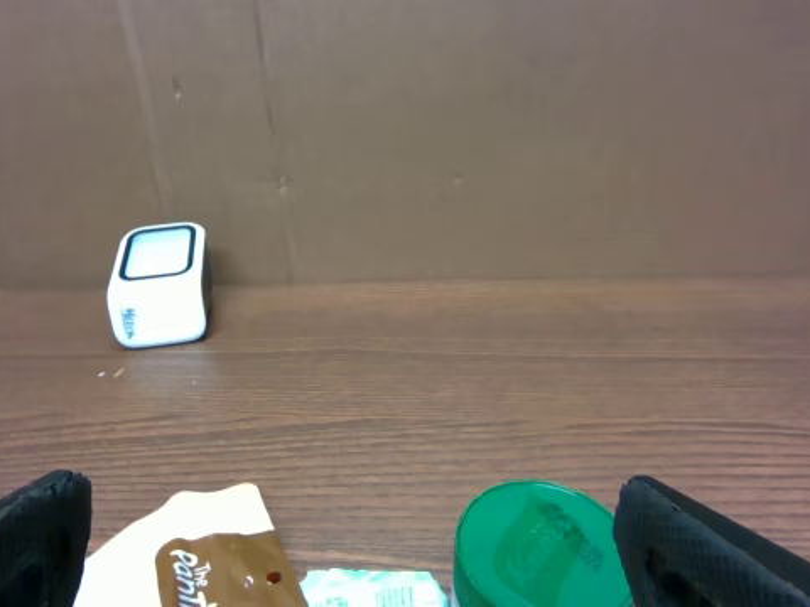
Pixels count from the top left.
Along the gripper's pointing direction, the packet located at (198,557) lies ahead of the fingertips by 5 inches.
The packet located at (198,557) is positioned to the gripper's left.
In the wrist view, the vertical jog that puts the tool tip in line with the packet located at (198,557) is 6 inches down.
